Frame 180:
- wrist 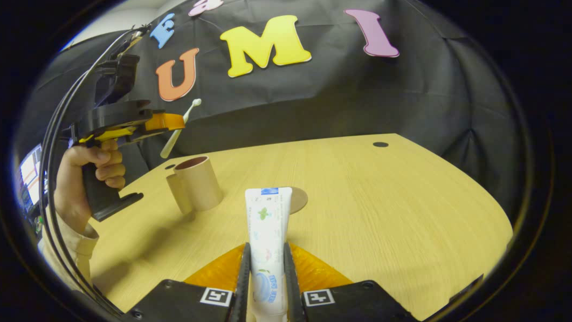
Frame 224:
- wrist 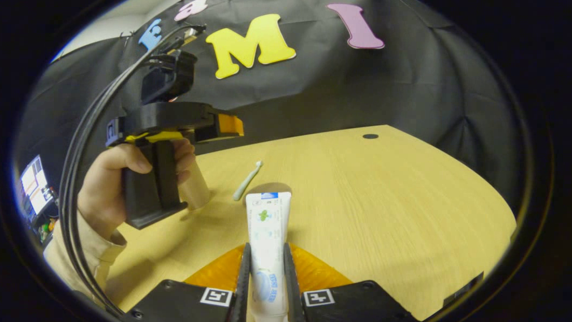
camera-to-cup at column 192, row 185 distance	29 centimetres
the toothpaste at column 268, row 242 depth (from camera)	12 centimetres
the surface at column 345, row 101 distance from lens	59 centimetres
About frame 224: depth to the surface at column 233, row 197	32 centimetres
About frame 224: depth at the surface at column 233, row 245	20 centimetres
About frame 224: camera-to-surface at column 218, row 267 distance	9 centimetres
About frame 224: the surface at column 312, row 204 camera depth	26 centimetres
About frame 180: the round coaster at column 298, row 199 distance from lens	30 centimetres
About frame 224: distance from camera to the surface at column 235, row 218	26 centimetres
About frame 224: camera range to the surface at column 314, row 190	30 centimetres
